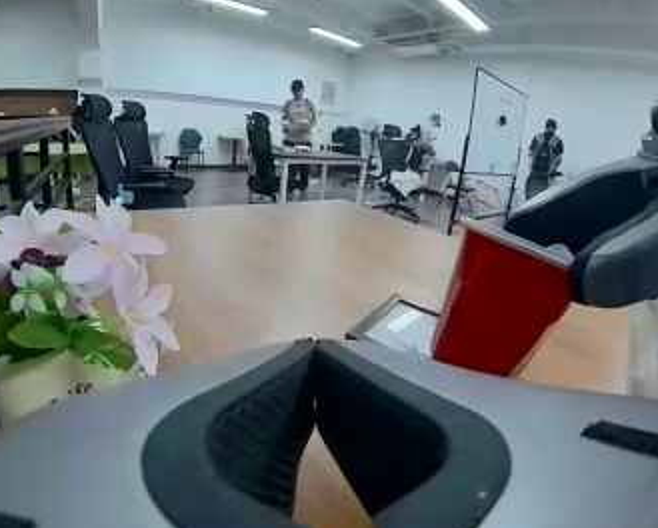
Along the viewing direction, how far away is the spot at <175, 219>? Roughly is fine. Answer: 72 centimetres
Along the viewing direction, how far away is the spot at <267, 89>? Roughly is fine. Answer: 525 centimetres
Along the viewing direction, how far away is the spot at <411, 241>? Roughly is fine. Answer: 83 centimetres
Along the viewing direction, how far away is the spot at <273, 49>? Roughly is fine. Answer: 496 centimetres
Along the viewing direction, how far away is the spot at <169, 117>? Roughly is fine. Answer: 454 centimetres
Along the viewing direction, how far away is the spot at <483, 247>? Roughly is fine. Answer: 13 centimetres
